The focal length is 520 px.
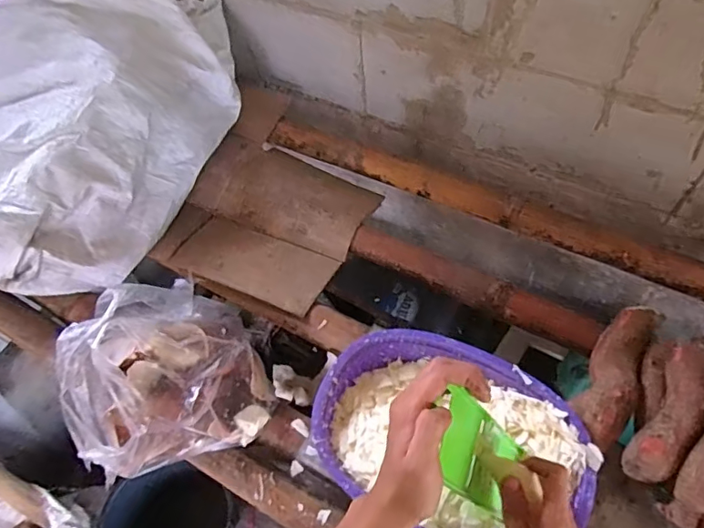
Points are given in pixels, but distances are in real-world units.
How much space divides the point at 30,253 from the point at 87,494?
0.902 m

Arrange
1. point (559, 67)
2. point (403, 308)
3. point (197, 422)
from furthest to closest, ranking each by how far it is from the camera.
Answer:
point (403, 308)
point (559, 67)
point (197, 422)

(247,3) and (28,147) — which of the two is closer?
(28,147)

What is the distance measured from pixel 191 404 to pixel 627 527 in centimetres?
50.9

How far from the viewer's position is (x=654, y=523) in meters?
0.575

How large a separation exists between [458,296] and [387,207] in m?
0.490

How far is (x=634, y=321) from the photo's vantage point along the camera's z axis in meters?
0.664

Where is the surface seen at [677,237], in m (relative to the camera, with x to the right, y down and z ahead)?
(0.538, -0.045, 0.851)

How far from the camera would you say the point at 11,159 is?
717 mm

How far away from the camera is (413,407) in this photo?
40.0cm

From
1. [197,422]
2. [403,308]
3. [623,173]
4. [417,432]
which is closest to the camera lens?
[417,432]

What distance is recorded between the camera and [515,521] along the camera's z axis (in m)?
0.433

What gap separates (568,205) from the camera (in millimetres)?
915

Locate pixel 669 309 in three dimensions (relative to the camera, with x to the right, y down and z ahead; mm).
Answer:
(625, 88, 1010)

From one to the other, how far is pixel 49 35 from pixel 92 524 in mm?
1054

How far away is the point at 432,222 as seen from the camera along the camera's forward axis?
1192 millimetres

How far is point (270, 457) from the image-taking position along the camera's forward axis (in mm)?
648

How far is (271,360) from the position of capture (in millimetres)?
1060

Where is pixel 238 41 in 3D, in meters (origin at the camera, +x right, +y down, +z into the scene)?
(-0.214, -0.419, 0.986)

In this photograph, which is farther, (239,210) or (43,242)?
(239,210)

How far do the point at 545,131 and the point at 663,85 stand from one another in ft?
0.608

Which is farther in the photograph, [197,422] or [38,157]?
[38,157]

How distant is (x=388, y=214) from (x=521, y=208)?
17.25 inches
